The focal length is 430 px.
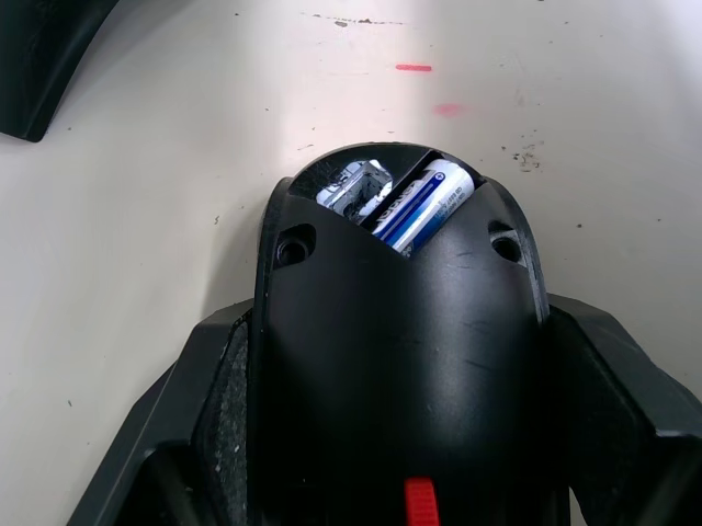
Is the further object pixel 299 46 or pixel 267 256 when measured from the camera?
pixel 299 46

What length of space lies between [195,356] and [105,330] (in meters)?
0.05

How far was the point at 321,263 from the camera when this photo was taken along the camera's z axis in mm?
82

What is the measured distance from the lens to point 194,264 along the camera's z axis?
112 mm

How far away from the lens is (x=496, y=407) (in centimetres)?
7.4

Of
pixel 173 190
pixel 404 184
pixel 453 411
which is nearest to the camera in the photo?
pixel 453 411

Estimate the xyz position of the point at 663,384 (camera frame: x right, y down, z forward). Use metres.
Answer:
(0.044, 0.017, 0.060)

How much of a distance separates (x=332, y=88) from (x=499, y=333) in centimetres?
9.8

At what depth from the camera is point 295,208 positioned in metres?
0.09

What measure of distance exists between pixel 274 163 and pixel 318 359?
70 millimetres

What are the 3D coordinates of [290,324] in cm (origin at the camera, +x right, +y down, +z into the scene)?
(-1.1, 1.1, 7.8)

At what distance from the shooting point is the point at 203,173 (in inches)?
4.89

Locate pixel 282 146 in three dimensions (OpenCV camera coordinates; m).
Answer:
(-0.020, -0.035, 0.129)

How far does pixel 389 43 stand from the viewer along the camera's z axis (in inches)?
5.85

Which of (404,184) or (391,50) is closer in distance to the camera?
(404,184)

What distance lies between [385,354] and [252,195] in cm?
6.5

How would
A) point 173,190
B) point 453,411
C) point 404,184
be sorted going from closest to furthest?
point 453,411 < point 404,184 < point 173,190

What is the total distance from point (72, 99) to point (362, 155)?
10.2 centimetres

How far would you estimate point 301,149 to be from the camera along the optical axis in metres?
0.13

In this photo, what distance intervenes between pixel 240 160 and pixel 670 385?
0.11 meters

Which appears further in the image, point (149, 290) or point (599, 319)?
point (149, 290)

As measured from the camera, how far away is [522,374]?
0.253 feet

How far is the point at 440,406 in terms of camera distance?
2.89 inches
